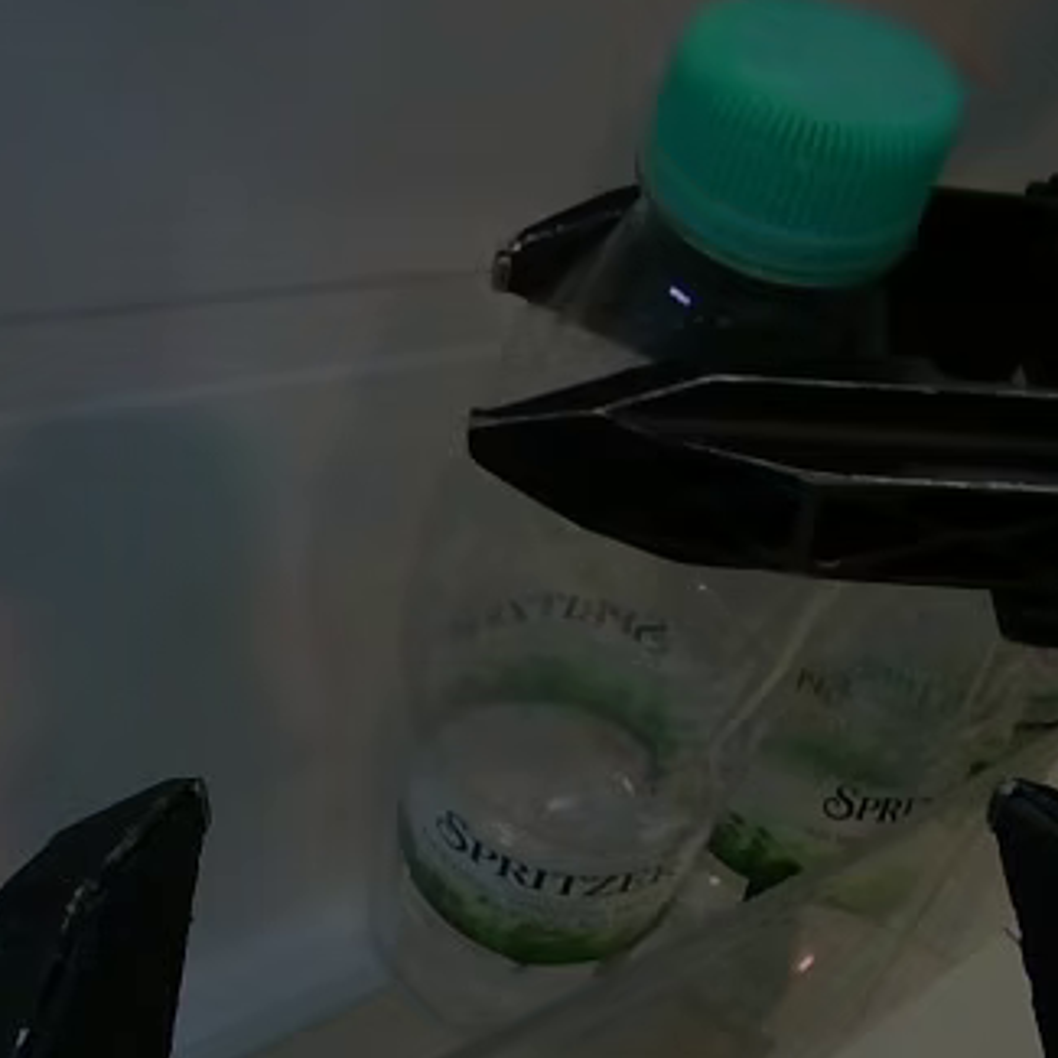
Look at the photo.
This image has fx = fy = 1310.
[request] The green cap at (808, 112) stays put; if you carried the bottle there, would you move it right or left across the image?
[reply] right
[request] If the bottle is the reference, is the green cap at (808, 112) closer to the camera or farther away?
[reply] closer
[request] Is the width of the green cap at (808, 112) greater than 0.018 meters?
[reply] Yes
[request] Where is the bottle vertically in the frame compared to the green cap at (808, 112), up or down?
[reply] down
